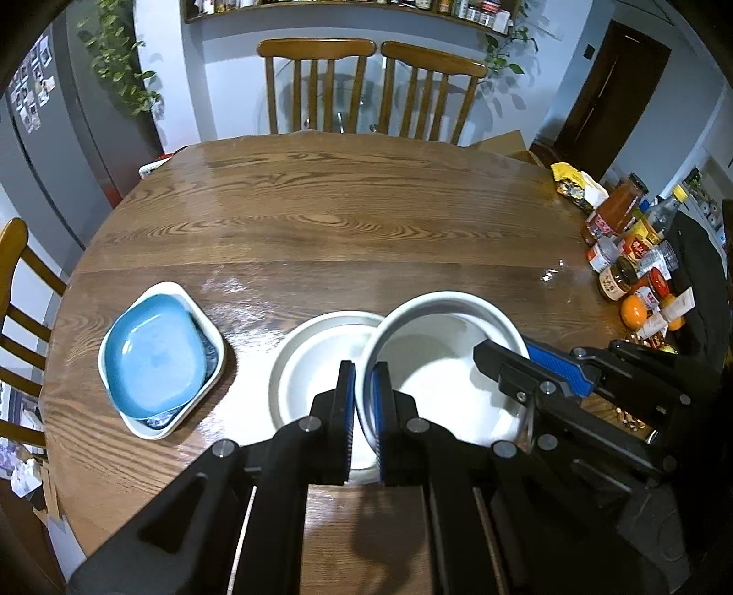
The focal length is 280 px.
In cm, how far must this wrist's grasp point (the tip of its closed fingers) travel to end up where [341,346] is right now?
9.9

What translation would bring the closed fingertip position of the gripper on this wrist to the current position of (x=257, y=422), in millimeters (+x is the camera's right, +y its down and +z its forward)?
(-102, 80, 97)

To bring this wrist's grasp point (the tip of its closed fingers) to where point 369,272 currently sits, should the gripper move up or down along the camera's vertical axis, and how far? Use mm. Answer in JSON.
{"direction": "up", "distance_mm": 65}

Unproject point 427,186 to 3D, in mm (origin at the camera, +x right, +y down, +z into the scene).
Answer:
(96, -183, 422)

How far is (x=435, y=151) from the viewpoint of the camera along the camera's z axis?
19.21 inches

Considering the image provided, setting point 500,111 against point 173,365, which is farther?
point 500,111

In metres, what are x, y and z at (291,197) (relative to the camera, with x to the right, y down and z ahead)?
(-0.110, -0.146, 0.373)

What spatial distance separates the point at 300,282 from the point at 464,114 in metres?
1.081

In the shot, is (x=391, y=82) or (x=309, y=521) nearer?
(x=309, y=521)

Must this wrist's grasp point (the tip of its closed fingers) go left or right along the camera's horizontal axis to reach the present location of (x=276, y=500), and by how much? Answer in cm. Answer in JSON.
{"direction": "left", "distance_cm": 2.1}

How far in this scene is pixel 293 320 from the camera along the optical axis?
0.284m

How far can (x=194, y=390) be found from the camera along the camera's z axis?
0.679 feet

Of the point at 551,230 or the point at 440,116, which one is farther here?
the point at 440,116

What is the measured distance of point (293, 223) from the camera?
34.9 centimetres

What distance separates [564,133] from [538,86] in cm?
227.0

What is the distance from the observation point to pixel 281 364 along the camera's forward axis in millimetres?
206

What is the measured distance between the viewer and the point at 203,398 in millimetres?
229

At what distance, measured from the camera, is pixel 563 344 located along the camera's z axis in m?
0.307

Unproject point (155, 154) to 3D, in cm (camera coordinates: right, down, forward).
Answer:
(-103.5, -70.2, 93.7)

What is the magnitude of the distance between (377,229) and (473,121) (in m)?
1.250

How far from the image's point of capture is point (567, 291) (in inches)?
13.94

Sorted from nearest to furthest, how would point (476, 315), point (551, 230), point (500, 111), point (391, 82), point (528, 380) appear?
1. point (528, 380)
2. point (476, 315)
3. point (551, 230)
4. point (391, 82)
5. point (500, 111)

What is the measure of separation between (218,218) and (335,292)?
20.6 centimetres

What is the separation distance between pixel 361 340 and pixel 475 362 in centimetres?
11.4

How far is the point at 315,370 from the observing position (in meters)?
0.220

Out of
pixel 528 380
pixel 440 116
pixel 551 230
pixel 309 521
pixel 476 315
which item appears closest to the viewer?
pixel 528 380

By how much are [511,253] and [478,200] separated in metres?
0.113
